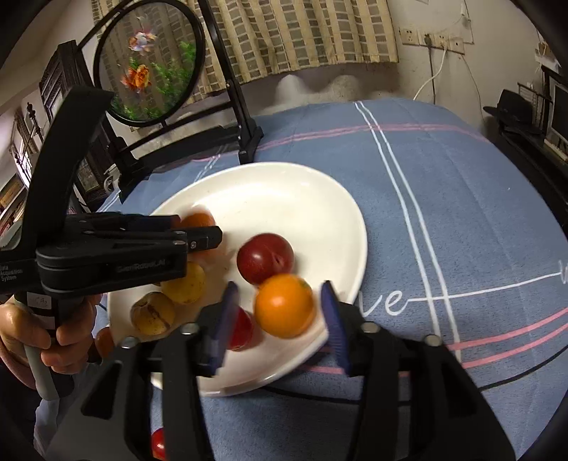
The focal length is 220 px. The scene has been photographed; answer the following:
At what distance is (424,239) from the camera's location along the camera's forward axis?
153 mm

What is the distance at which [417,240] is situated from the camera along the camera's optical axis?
0.510 feet

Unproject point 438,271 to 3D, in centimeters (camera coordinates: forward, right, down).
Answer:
(13.0, 11.7, 3.0)

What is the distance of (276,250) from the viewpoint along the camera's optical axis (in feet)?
0.478

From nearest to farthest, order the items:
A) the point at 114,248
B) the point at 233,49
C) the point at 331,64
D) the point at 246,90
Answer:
the point at 114,248 → the point at 233,49 → the point at 331,64 → the point at 246,90

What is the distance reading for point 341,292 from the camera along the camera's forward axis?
4.97 inches

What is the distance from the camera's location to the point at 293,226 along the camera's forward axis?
0.204 m

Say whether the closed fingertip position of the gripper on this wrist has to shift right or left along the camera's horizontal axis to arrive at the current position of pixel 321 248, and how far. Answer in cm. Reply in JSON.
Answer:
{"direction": "right", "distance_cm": 3.2}

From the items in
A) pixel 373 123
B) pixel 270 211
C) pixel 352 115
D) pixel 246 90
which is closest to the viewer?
pixel 270 211

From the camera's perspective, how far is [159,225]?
0.180 metres

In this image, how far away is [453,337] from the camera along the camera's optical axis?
0.309 feet

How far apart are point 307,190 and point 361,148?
0.122m

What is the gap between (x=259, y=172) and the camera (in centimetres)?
25.6

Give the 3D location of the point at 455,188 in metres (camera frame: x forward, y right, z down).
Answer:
(0.176, 0.186, -0.046)

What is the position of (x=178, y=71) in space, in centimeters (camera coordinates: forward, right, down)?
(28.7, -19.0, -29.4)

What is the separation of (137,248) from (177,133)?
1.247 m

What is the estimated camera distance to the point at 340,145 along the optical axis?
11.42 inches

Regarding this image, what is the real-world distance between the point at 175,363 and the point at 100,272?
5.9cm

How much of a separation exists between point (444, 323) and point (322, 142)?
0.291 metres

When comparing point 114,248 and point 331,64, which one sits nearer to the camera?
point 114,248

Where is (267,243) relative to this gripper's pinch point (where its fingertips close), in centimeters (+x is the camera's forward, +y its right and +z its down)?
(1.9, -1.1, -2.8)

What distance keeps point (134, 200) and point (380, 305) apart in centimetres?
47.8

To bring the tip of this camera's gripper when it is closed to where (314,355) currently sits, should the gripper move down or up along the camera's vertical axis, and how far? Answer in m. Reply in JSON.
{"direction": "down", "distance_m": 0.042}

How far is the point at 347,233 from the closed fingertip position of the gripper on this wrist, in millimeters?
68

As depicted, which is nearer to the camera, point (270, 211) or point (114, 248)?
point (114, 248)

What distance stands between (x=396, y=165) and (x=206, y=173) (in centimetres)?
30.7

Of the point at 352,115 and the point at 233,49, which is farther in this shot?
the point at 233,49
